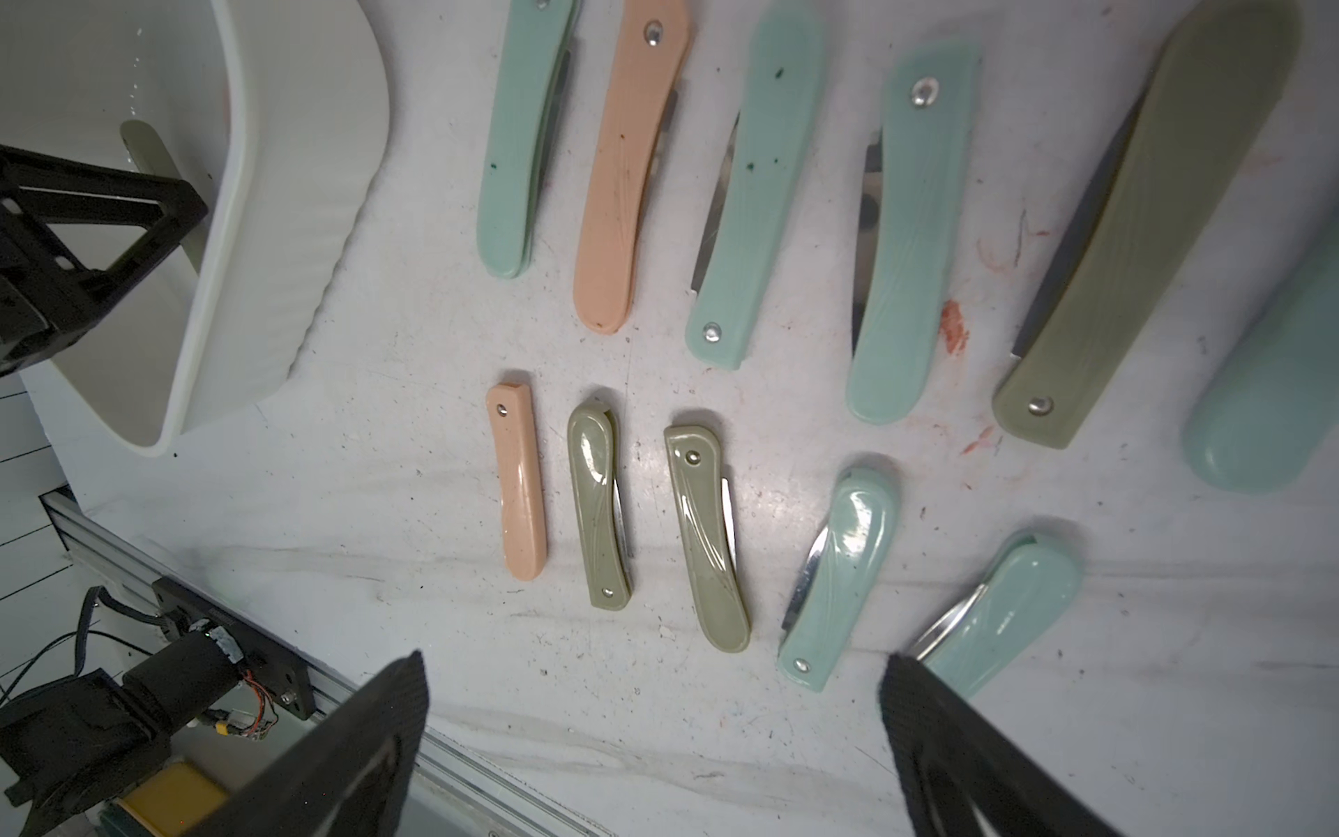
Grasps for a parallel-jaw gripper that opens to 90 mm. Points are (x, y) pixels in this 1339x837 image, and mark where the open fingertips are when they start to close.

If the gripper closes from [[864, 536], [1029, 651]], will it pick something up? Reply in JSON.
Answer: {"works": false, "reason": "blocked"}

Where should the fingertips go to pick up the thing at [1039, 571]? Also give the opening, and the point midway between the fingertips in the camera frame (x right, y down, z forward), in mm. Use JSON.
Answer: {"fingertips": [[941, 691], [1095, 522]], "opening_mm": 83, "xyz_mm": [125, 64, 164]}

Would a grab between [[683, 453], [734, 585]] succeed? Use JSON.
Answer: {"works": false, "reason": "too_narrow"}

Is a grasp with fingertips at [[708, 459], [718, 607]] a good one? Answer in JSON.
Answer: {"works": false, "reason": "too_narrow"}

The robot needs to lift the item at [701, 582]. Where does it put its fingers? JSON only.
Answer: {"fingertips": [[665, 536], [764, 538]]}

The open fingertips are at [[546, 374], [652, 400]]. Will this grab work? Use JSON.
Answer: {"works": false, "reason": "slips"}

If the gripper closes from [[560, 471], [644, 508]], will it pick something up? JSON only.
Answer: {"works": true}

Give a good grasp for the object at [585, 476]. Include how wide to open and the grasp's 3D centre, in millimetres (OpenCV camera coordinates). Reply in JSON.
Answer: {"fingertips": [[564, 501], [647, 515]], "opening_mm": 43, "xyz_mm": [-21, 38, 216]}

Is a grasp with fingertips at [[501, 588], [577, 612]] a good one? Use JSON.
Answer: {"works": false, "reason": "misses"}

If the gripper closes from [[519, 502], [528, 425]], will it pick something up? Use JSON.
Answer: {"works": false, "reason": "too_narrow"}

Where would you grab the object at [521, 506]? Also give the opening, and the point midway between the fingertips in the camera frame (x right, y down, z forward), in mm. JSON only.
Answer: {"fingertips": [[491, 475], [562, 492]], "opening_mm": 41, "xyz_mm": [-61, 29, 229]}

